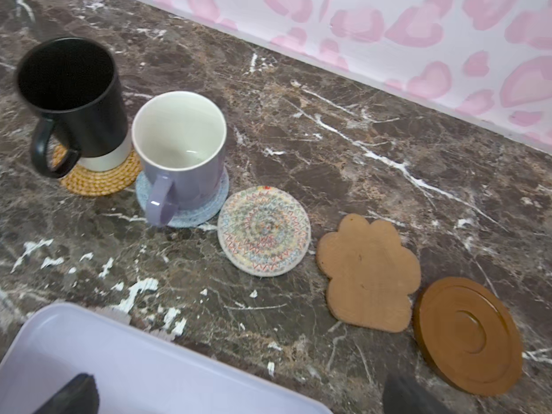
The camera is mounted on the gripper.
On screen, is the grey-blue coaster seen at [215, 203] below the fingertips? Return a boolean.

false

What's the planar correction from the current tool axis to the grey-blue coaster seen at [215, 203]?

0.9 in left, 2.2 in down

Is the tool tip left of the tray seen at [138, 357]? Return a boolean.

false

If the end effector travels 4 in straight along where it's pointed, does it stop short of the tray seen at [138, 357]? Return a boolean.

true

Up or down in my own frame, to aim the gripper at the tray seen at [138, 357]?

down

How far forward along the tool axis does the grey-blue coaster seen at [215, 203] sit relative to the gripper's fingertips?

10.1 in

